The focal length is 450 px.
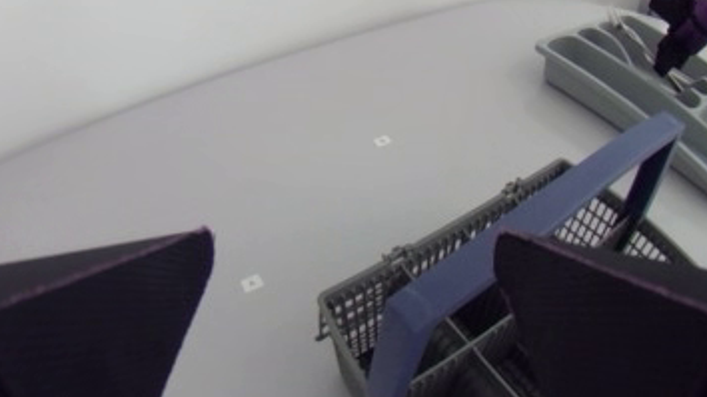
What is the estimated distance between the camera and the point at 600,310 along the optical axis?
0.218 feet

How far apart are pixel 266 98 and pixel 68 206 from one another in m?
0.304

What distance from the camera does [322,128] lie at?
0.555 metres

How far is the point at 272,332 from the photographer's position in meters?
0.370

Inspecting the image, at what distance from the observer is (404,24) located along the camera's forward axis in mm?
751

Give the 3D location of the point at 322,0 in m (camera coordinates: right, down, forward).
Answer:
(-0.050, -0.316, 0.676)

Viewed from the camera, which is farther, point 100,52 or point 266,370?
point 100,52

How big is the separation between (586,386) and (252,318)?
0.343 meters

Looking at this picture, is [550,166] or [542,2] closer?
[550,166]

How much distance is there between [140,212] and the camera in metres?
0.468

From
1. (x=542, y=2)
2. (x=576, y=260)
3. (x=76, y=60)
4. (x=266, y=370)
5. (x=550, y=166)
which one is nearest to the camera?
(x=576, y=260)

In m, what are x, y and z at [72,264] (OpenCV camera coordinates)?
(-0.045, 0.012, 0.063)

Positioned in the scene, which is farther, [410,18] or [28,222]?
[410,18]

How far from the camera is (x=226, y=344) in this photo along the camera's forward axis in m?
0.362

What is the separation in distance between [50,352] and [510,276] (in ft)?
0.311

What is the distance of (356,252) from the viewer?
425 mm

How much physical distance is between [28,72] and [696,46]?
91.2 cm

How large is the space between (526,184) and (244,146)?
347mm

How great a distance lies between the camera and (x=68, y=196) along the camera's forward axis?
48.7cm

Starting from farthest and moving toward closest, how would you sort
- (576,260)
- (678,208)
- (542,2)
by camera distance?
1. (542,2)
2. (678,208)
3. (576,260)

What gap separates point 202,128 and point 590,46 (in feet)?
1.854

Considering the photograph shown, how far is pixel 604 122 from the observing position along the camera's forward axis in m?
0.539

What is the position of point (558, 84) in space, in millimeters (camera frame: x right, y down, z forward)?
(293, -156, 585)
